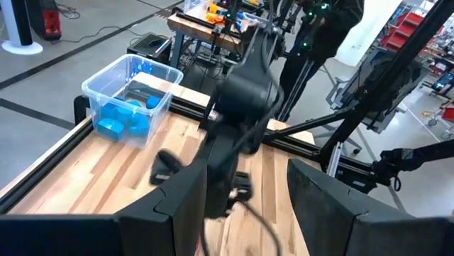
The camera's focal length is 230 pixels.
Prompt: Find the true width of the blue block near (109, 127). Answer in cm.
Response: 7.2 cm

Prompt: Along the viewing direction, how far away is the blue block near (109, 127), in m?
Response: 0.599 m

